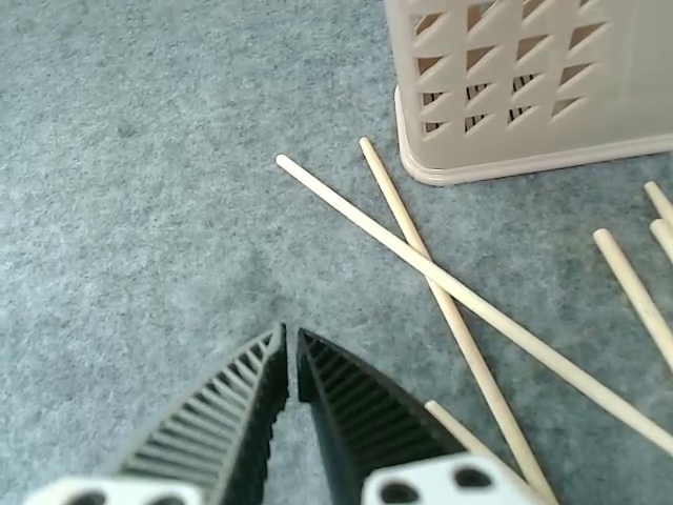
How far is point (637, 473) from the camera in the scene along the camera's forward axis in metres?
0.14

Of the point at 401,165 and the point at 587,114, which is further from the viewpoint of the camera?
the point at 401,165

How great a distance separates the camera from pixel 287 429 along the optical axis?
173mm

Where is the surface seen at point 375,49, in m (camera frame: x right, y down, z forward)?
(0.021, -0.107, 0.249)

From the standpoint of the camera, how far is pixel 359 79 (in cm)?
24.2

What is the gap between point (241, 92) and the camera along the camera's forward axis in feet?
0.86

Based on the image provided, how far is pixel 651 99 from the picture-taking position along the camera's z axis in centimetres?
16.6

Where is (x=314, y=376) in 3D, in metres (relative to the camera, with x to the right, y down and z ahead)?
(-0.005, 0.027, 0.105)

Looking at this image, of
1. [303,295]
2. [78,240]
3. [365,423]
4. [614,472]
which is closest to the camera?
[365,423]

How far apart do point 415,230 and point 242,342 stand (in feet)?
0.28

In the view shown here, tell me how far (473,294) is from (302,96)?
139 millimetres

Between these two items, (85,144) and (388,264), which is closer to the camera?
(388,264)

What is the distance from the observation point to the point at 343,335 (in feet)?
0.60

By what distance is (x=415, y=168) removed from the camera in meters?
0.20

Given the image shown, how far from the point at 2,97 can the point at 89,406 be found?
242mm

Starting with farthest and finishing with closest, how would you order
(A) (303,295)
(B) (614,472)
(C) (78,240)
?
(C) (78,240) → (A) (303,295) → (B) (614,472)

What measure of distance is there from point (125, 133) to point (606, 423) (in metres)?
0.27

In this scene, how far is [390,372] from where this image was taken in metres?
0.17

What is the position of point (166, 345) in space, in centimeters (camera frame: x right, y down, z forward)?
(-7.1, 3.9, 20.1)

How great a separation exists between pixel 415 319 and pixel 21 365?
0.585ft

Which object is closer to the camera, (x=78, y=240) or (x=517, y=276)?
(x=517, y=276)

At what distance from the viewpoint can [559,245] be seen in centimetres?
17.9
